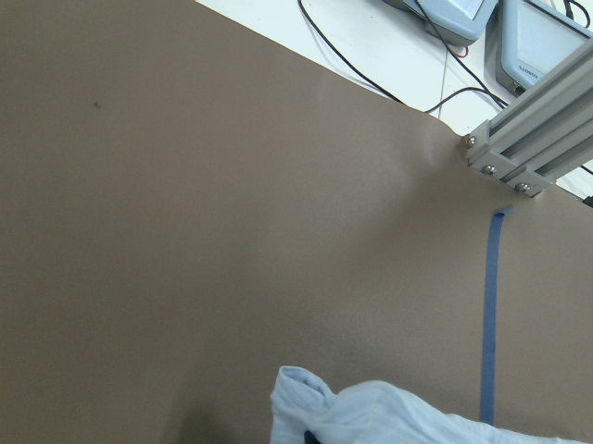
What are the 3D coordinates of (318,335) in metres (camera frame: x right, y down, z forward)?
(0.012, 0.061, 0.236)

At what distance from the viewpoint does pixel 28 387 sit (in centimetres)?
18.0

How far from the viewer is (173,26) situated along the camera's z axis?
0.950 ft

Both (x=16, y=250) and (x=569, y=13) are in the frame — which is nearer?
(x=16, y=250)

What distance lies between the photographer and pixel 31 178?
0.215 metres

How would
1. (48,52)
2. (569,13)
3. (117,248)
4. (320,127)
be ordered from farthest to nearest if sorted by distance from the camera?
(569,13) > (320,127) > (48,52) > (117,248)

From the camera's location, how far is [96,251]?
21.2 cm

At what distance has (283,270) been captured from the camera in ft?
0.802

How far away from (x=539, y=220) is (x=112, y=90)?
12.74 inches

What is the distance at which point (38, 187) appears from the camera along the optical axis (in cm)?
21.5

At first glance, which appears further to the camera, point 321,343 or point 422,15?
point 422,15

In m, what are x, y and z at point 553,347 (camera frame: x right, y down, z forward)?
(0.176, 0.084, 0.294)

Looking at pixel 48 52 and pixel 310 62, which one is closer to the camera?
pixel 48 52

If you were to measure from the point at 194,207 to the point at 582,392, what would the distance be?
0.923 feet

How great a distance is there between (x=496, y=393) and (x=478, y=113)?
1.303 ft

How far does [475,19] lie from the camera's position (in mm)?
586

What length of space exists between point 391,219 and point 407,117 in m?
0.097

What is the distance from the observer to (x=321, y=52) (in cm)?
49.4

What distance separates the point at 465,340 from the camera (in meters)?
0.270

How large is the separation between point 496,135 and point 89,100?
27.1cm

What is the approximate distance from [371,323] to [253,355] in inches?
2.88

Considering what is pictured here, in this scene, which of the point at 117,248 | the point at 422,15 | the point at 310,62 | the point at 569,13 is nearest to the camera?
the point at 117,248

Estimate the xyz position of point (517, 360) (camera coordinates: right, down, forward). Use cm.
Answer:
(14.3, 8.8, 27.8)
